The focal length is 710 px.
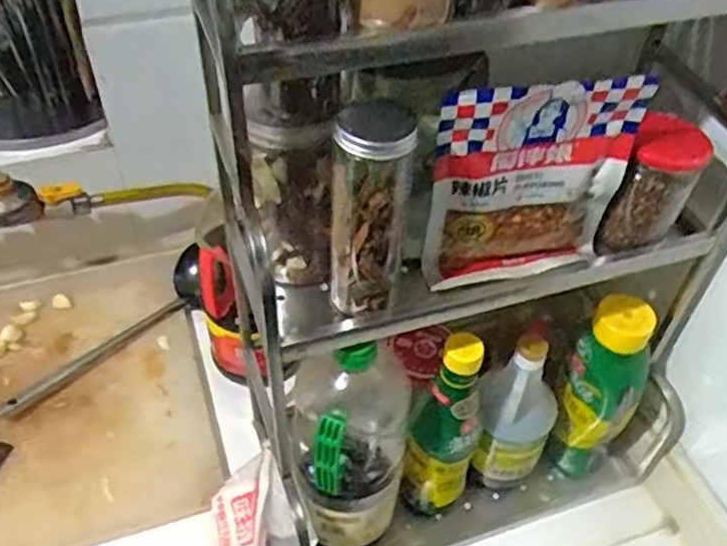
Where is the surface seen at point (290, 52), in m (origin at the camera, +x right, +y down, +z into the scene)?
(-0.043, -0.129, 0.415)

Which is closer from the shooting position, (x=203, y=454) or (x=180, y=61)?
(x=203, y=454)

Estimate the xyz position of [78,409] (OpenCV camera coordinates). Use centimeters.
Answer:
(-32.7, 15.6, 81.3)

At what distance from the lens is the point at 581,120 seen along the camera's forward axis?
498 millimetres

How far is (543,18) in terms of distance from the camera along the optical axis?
1.566 feet

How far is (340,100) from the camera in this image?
471 mm

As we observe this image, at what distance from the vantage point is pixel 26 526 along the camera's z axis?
0.730 m

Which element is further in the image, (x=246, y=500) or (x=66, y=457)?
(x=66, y=457)

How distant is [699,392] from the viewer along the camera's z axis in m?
0.758

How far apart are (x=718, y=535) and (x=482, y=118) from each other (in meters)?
0.562

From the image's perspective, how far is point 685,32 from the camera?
0.612 metres

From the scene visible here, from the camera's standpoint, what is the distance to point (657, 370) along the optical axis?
0.745 m

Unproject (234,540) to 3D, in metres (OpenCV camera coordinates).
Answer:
(-0.126, 0.261, 0.690)

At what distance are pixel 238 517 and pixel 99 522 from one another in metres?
0.159

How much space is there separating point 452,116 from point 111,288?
2.110 feet

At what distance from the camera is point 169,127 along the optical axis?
1012 mm

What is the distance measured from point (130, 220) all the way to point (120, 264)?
98mm

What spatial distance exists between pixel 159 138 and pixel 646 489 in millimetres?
786

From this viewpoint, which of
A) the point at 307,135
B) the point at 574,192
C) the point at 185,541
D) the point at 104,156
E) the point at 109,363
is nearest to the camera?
the point at 307,135

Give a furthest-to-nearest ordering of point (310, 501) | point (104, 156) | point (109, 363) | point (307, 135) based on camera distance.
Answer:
point (104, 156), point (109, 363), point (310, 501), point (307, 135)

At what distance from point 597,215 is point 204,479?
0.487 meters

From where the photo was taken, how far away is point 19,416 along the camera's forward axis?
0.795 m

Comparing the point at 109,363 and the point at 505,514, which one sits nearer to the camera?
the point at 505,514
